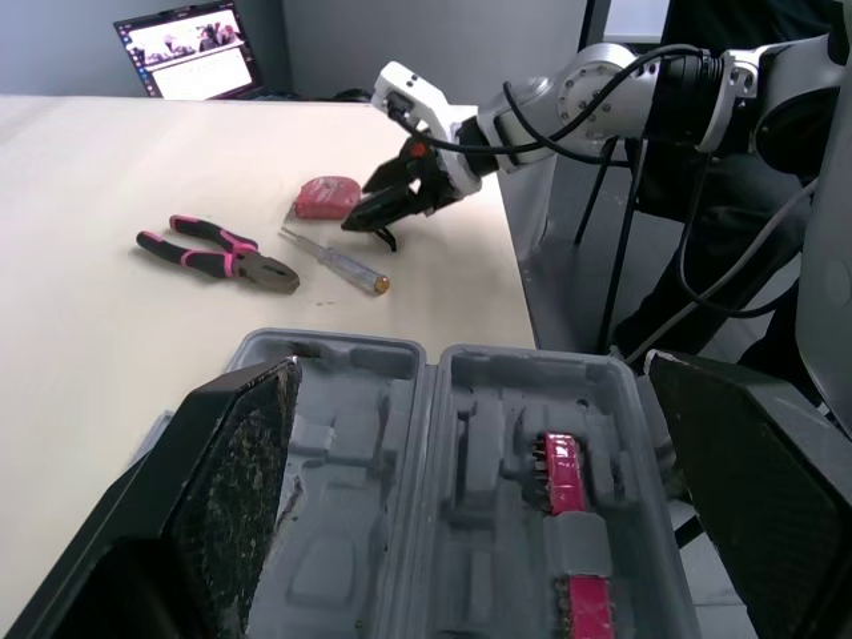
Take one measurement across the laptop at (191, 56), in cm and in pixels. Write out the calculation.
Actual size ≈ 21.8 cm
Endpoints: (136, 69), (247, 43)
Size in pixels = √((247 - 136)² + (69 - 43)²) = 114 px
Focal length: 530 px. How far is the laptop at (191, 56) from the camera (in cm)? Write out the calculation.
Distance = focal length × actual size / size in pixels = 530 × 21.8 / 114 = 101.4 cm
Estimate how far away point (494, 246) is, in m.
0.44
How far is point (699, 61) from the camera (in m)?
0.33
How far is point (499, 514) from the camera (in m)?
0.25
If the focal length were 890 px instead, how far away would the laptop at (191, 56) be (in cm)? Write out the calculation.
Distance = focal length × actual size / size in pixels = 890 × 21.8 / 114 = 170.2 cm
